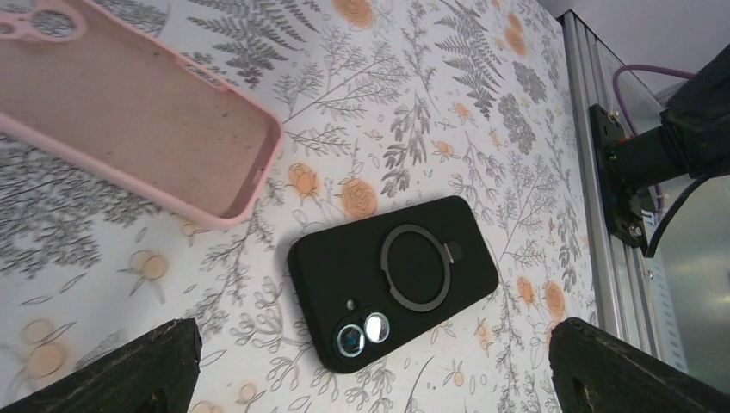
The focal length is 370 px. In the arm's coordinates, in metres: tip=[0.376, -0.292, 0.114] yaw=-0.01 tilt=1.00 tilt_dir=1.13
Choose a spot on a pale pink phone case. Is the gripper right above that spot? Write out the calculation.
Pale pink phone case: pixel (113, 102)
Spot straight below the gripper: (256, 358)
Gap right in the picture ≈ -0.085 m
Gap up in the picture ≈ 0.111 m
Picture right, in the arm's axes = (cos(yaw), sin(yaw)) = (cos(-0.01), sin(-0.01)) = (1.000, -0.010)
Picture up, in the arm's axes = (-sin(yaw), cos(yaw)) = (0.010, 1.000)
Move = gap right × picture right + gap up × picture up = -0.085 × (1.000, -0.010) + 0.111 × (0.010, 1.000) = (-0.084, 0.112) m
Target = tip + move = (0.376, -0.292) + (-0.084, 0.112) = (0.292, -0.180) m
Length of the move = √((-0.084)² + 0.112²) = 0.140 m
Lined up (within 0.02 m)? 0.140 ≥ 0.02, so no
